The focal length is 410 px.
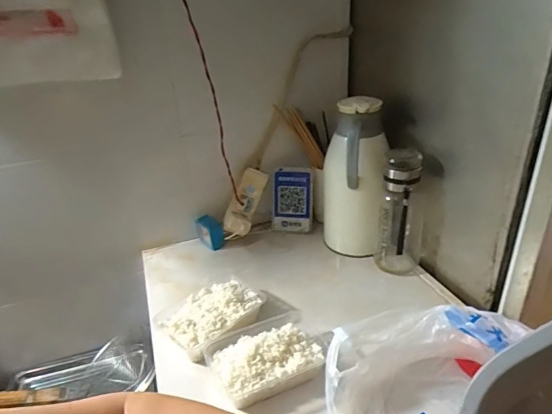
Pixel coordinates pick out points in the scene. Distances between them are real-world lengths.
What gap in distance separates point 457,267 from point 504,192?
0.615ft

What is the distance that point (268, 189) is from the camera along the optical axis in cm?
92.0

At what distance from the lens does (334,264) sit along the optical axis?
2.740 feet

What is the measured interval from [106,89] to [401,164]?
1.725ft

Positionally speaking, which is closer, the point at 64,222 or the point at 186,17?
the point at 186,17

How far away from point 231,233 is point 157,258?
17.5 centimetres

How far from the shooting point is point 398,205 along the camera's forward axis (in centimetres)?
74.0

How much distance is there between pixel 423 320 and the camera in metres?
0.549

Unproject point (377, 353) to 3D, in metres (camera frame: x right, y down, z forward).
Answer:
(0.139, 0.202, 0.563)

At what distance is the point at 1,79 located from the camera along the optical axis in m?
0.614

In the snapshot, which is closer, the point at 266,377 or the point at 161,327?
the point at 266,377

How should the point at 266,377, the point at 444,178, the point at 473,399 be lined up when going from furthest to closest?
1. the point at 444,178
2. the point at 266,377
3. the point at 473,399

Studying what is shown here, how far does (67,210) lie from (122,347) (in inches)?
13.61

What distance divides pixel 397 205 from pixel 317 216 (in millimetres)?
227

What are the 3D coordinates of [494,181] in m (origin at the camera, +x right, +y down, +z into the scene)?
(0.329, -0.038, 0.618)

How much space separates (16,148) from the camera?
27.52 inches

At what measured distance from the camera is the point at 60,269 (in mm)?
846

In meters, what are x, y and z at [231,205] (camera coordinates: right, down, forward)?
(-0.096, -0.004, 0.871)

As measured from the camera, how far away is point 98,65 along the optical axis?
0.655 metres

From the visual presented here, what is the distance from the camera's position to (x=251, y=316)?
2.123 ft

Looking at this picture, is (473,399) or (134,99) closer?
(473,399)

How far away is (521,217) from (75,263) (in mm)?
822

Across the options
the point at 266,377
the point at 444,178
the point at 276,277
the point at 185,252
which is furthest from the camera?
the point at 185,252
